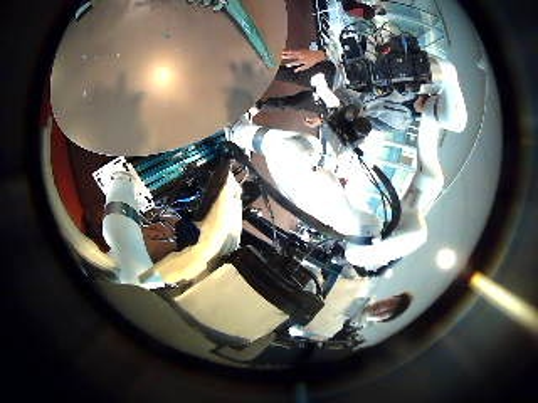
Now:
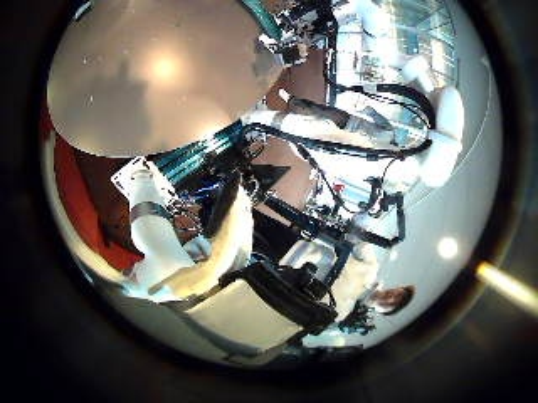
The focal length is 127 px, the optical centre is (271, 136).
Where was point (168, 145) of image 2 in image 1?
[148, 149]
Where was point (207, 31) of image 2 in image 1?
[197, 44]
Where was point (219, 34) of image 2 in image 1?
[208, 49]
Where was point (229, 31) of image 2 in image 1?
[218, 46]
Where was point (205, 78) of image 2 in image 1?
[190, 89]
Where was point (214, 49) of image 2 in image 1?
[202, 62]
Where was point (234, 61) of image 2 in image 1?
[220, 75]
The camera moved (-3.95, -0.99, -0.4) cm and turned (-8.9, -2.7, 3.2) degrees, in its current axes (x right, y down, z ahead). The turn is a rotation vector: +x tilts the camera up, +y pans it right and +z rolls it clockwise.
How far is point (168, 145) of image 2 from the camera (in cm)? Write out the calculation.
Same point in image 1: (148, 149)
Lens distortion: too large to triangulate
Depth ≈ 23.6 cm
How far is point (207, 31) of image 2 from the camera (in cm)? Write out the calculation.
Same point in image 1: (197, 44)
Lens distortion: too large to triangulate
Depth ≈ 21.9 cm
